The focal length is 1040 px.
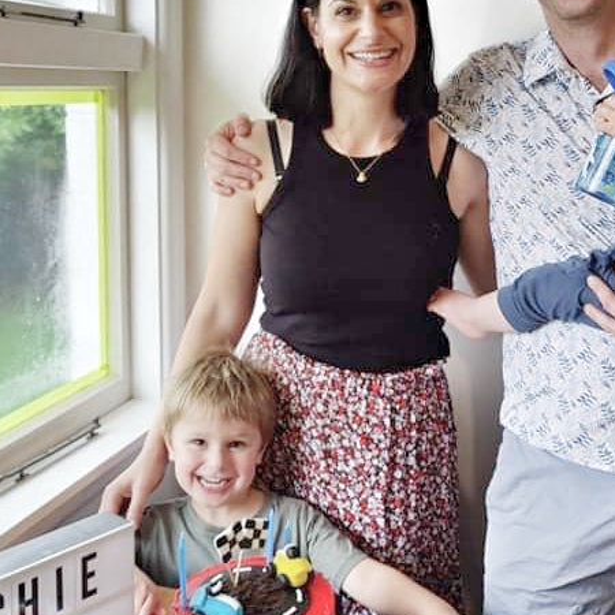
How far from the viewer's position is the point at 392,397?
168 cm

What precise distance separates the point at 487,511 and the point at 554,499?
31 cm

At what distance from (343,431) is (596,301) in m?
0.47

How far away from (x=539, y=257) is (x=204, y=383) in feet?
1.80

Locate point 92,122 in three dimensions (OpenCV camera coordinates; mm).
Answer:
(-413, -356, 2003)

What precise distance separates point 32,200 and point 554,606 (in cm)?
111

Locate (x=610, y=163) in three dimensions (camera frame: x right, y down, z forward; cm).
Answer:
(39, -19, 134)

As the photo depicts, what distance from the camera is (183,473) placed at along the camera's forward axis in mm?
1617

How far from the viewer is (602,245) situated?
60.6 inches

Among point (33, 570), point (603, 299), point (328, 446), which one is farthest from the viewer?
point (328, 446)

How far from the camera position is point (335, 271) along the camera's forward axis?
65.5 inches

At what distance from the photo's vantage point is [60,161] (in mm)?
1917

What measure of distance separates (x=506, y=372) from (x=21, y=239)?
859mm

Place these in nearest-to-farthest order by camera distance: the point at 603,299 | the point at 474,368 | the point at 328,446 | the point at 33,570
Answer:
the point at 33,570, the point at 603,299, the point at 328,446, the point at 474,368

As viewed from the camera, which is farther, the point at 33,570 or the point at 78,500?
the point at 78,500

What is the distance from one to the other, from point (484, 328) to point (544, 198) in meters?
0.22

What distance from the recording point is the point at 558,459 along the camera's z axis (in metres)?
1.58

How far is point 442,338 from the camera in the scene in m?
1.78

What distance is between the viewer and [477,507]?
6.75 ft

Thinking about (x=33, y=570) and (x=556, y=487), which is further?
(x=556, y=487)

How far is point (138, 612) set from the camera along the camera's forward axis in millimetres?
1366

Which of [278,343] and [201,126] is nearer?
[278,343]

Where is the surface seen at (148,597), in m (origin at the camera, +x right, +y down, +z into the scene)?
(-0.21, 0.38, 1.38)
